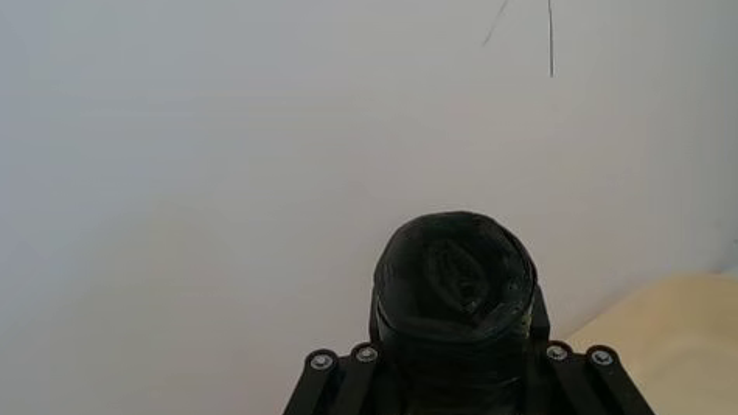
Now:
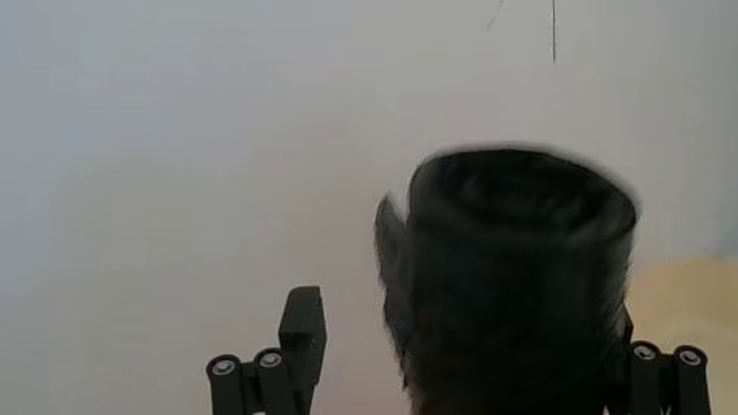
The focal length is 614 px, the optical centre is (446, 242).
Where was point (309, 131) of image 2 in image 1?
[304, 149]
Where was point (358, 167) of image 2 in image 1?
[353, 185]
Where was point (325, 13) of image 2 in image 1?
[320, 30]
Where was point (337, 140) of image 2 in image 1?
[333, 158]
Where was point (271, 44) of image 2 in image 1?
[265, 62]
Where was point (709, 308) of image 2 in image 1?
[709, 324]
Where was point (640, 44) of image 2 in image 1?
[638, 58]
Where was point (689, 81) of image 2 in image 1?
[687, 94]
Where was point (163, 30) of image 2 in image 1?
[156, 49]
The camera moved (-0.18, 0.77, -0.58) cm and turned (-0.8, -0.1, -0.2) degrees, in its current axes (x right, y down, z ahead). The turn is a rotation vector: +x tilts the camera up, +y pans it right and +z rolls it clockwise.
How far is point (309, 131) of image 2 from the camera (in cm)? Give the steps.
Same point in image 1: (304, 149)
Lens distortion: small
With the camera's turn undone = (304, 149) rotated by (0.8, 0.1, 0.2) degrees = (305, 140)
Parallax in y = 140 - 131 = 9 px, too small to triangulate
Depth by eye: about 43.8 cm
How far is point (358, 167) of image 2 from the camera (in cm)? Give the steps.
Same point in image 1: (353, 185)
Lens distortion: small
With the camera's turn undone = (353, 185) rotated by (0.8, 0.1, 0.2) degrees = (354, 176)
Parallax in y = 176 - 167 = 9 px, too small to triangulate
Depth by eye: about 47.0 cm
